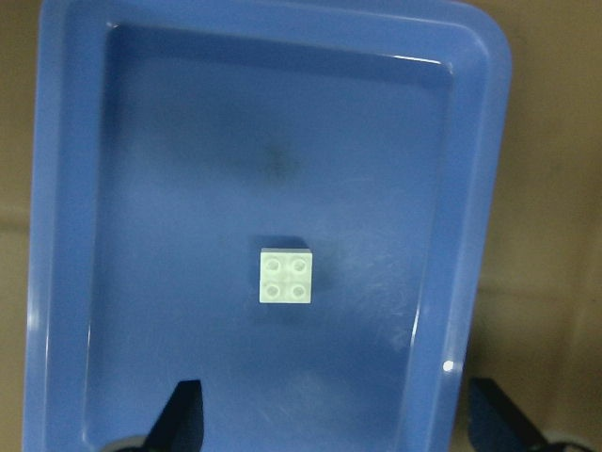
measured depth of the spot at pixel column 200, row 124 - 12 in
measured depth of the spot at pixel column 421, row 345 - 12 in
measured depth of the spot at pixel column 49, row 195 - 10 in
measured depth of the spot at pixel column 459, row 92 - 11 in
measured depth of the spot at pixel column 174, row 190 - 12 in
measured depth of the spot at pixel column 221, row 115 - 12 in
